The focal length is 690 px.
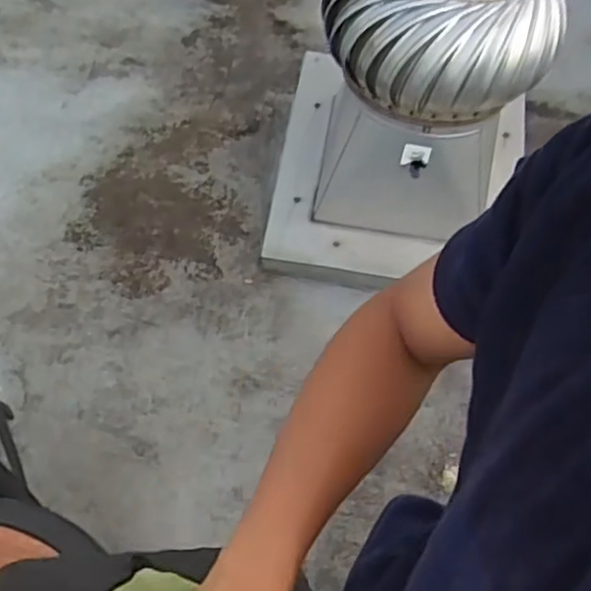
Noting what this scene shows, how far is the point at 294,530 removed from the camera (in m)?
0.45

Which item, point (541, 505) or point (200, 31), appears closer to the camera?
point (541, 505)

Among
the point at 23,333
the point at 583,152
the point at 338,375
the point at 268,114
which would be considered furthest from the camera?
the point at 268,114

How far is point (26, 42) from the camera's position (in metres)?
2.38

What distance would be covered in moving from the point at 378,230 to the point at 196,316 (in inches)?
22.00

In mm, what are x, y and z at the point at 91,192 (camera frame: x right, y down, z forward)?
(-615, -311, 2056)

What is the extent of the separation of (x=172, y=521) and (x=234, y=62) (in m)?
1.74

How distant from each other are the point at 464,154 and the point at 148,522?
3.819 feet

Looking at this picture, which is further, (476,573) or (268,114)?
(268,114)

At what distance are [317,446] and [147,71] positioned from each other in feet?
7.16

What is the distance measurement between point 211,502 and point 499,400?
1312 mm

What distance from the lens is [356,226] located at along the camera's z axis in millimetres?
1917

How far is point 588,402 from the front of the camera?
0.871ft

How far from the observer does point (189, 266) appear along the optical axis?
6.340 ft

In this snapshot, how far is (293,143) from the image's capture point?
2.06 metres

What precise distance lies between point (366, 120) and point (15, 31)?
145.6 centimetres

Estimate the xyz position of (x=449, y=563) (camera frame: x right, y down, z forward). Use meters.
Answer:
(0.078, 0.136, 0.355)

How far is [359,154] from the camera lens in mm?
1757

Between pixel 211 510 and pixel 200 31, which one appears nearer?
pixel 211 510

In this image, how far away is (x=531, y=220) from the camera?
0.33 m

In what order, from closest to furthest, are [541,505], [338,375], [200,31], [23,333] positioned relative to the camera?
[541,505] → [338,375] → [23,333] → [200,31]

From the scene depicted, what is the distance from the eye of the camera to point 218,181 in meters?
2.12

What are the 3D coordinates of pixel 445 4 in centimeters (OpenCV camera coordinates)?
(32.2, -62.3, 145.5)
